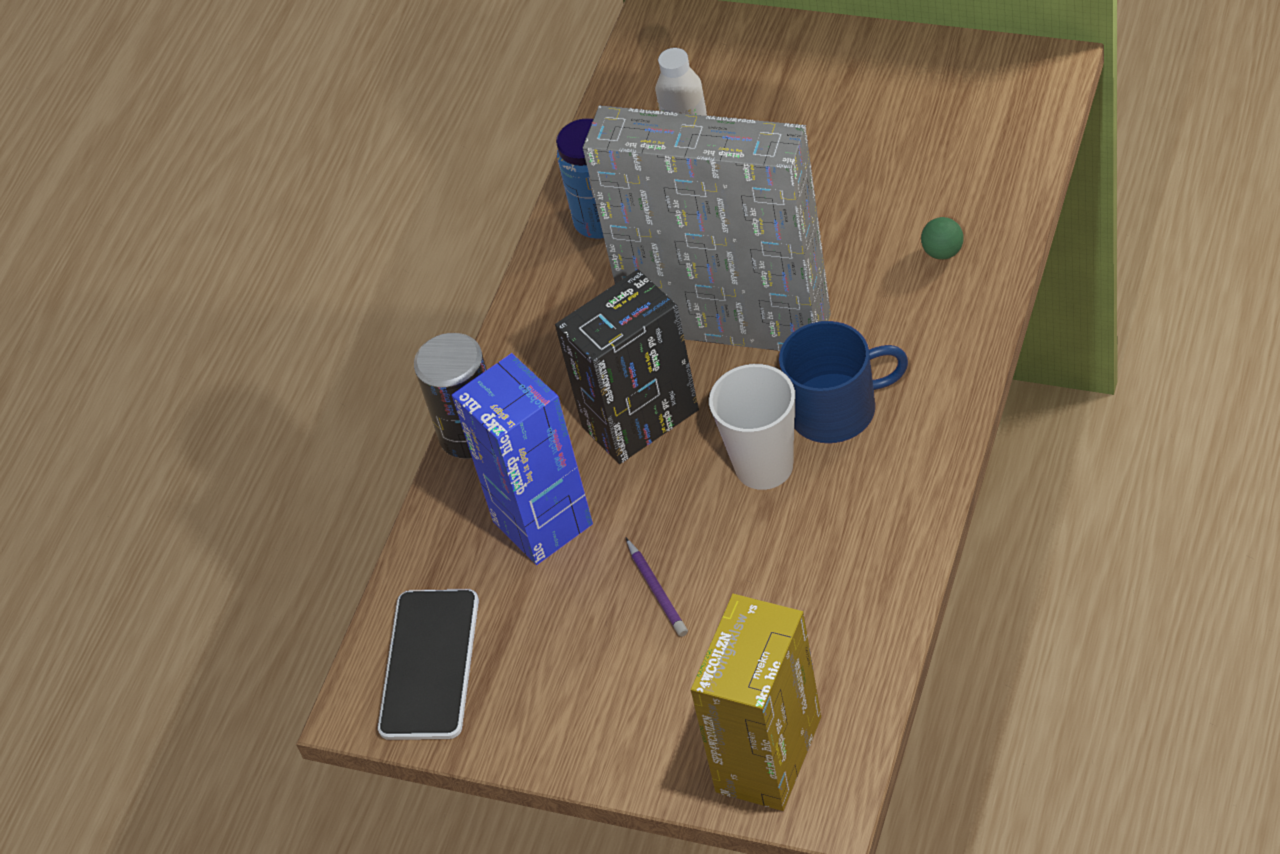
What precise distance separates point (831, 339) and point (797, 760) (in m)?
0.45

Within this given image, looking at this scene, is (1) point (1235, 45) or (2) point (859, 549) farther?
(1) point (1235, 45)

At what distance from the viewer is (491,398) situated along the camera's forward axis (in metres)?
2.32

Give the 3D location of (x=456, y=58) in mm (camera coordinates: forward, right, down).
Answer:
(3771, -268, -537)

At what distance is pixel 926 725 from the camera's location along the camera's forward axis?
2.97 metres

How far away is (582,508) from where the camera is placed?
2.44 m

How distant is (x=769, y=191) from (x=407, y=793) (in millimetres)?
992

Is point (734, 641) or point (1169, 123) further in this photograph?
point (1169, 123)

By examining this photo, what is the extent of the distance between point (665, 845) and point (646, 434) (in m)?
0.63

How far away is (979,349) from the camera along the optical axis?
2.53 meters

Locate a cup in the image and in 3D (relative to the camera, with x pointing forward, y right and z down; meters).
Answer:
[756, 423], at (2.470, 0.111, -0.003)

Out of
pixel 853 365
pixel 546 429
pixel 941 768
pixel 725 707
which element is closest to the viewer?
pixel 725 707

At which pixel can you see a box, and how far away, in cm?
(757,701), 211.5 cm

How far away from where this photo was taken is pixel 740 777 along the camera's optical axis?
2224 millimetres

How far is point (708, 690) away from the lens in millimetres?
2129

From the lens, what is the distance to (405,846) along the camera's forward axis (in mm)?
2976

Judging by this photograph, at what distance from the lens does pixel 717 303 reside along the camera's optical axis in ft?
8.29

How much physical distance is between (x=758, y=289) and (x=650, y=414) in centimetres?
15.9

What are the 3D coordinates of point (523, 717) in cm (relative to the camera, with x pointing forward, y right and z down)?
(234.3, -10.6, 26.3)
